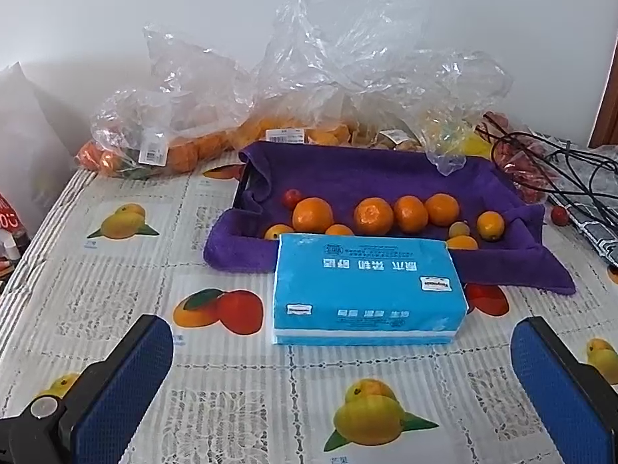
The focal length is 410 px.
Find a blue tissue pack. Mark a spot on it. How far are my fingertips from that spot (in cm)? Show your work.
Where the fingertips would meet: at (341, 309), depth ≈ 13.1 cm
Blue tissue pack: at (366, 290), depth ≈ 31.3 cm
Ahead = object depth − fingertip depth = 31.3 − 13.1 = 18.2 cm
Right of the fingertips ≈ 1.9 cm
Down from the fingertips ≈ 3.3 cm
Straight-line distance = √(ahead² + right² + down²) = √(18.2² + 1.9² + 3.3²) = 18.6 cm
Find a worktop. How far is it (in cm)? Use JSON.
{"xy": [243, 413], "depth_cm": 27.0}
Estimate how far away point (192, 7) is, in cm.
55.3
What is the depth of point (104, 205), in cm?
45.3
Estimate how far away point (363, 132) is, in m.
0.59
